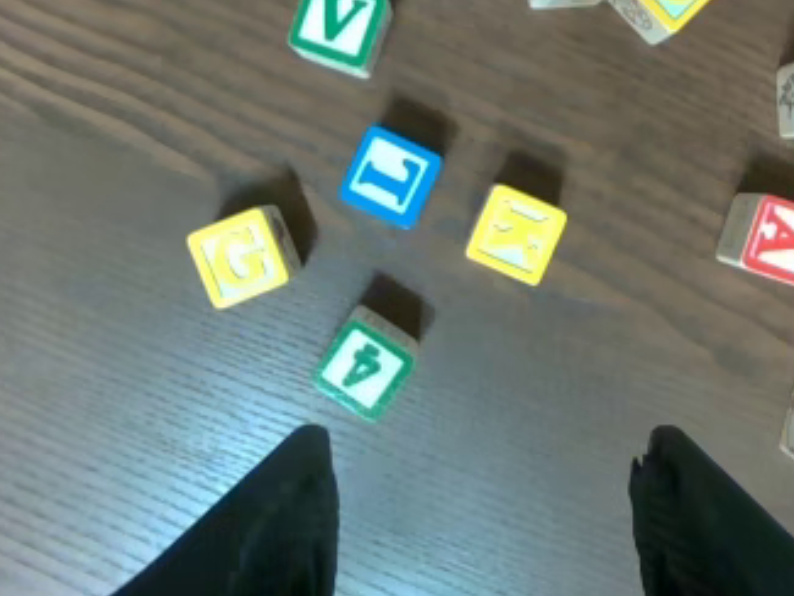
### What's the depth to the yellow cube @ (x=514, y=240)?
30.0 cm, roughly.

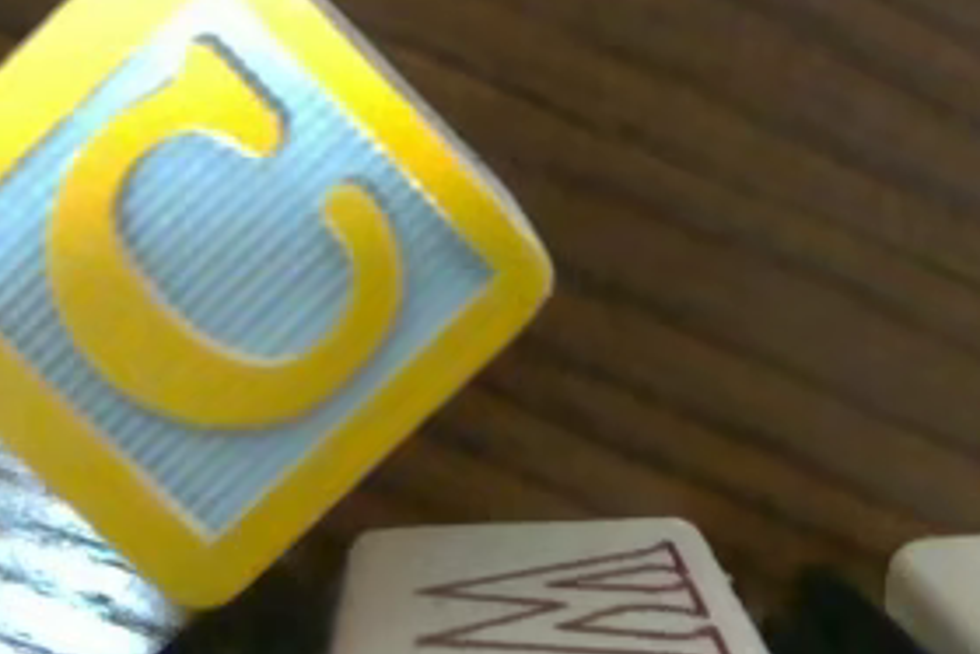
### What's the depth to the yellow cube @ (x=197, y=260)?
6.3 cm, roughly.

